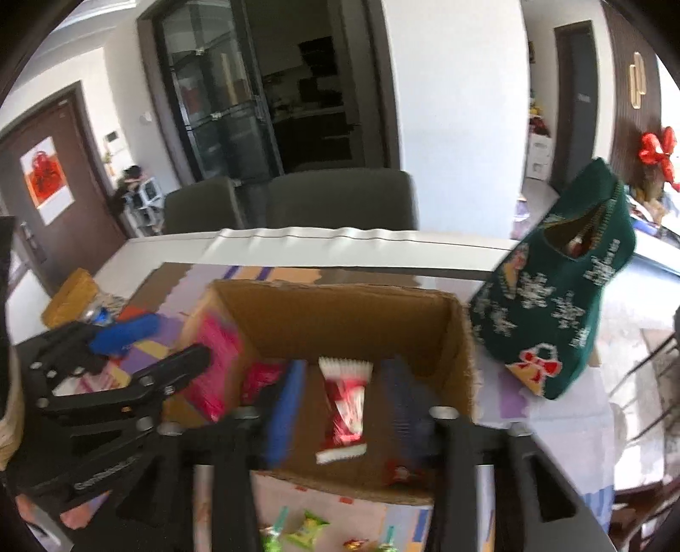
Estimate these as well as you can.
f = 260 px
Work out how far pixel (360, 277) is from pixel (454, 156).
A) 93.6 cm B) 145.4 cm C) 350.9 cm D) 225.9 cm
A)

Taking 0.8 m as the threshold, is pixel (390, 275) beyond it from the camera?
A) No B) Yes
A)

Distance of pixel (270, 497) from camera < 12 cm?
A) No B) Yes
A)

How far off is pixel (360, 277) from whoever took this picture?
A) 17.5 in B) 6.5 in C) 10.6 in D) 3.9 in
A)

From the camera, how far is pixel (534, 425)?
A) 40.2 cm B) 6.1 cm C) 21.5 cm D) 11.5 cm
C)

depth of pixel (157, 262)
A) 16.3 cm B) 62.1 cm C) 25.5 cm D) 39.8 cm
B)

